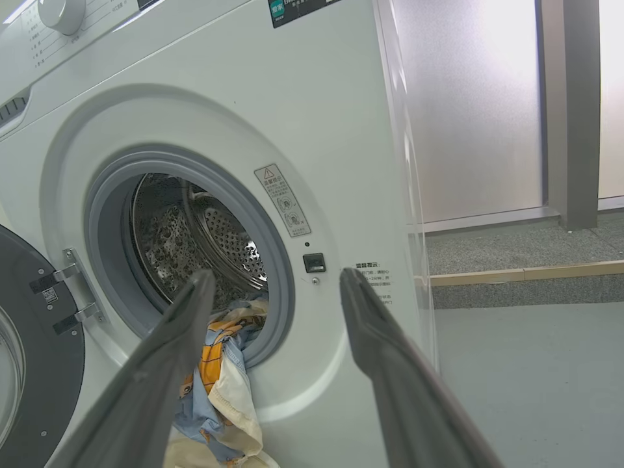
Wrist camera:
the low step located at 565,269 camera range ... 83.5 cm
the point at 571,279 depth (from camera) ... 83.9 cm
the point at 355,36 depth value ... 24.0 cm
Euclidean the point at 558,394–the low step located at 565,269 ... 32.2 cm
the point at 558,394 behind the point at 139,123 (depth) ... 31.5 cm
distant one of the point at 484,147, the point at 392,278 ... the point at 484,147
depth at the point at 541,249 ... 92.6 cm
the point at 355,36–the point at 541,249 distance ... 92.4 cm
